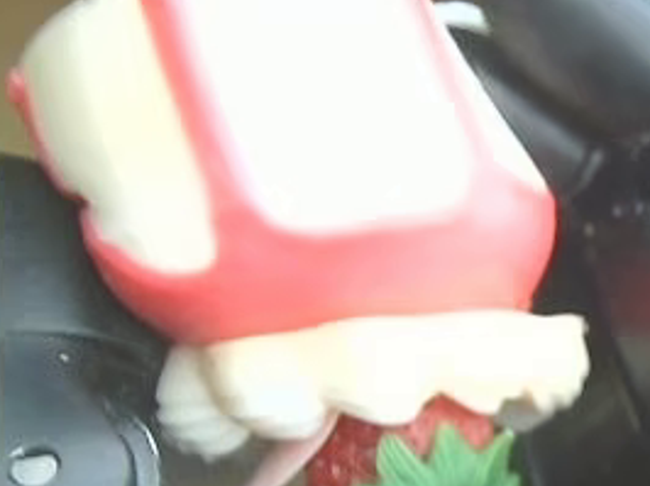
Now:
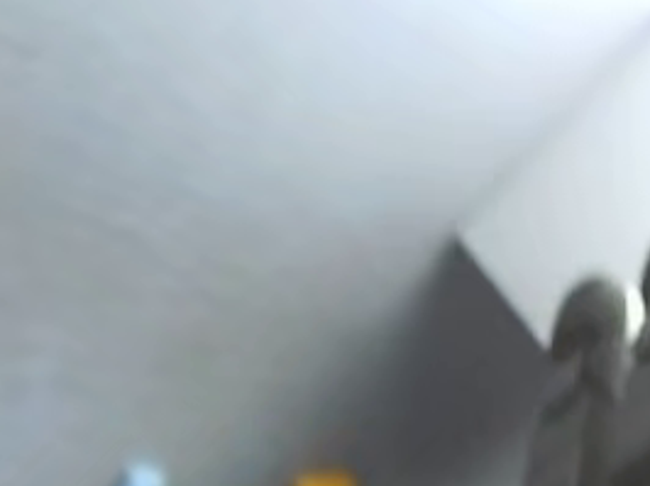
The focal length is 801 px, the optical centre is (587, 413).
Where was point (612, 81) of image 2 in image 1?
out of view
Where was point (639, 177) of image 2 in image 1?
out of view
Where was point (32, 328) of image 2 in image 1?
out of view
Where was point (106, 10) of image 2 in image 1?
out of view
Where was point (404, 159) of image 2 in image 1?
out of view
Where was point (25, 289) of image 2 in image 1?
out of view
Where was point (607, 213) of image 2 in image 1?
out of view
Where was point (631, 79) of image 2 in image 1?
out of view
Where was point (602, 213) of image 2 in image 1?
out of view
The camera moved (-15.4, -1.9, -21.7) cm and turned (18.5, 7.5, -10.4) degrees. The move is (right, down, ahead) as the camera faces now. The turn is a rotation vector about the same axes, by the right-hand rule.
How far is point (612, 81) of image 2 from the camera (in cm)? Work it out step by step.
Match in image 1: out of view, so can't triangulate
Depth by eye ≈ 35.2 cm
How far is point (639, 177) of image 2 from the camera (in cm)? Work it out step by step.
Match in image 1: out of view, so can't triangulate
Depth by eye ≈ 33.1 cm
